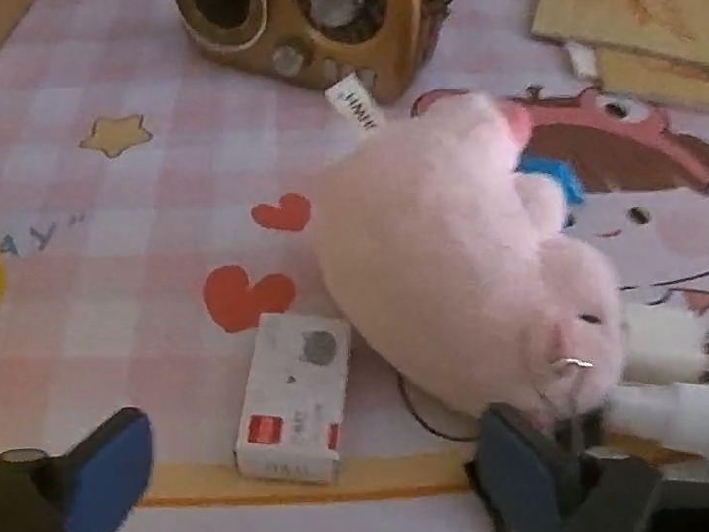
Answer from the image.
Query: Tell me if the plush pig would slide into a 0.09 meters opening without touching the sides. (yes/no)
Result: Yes
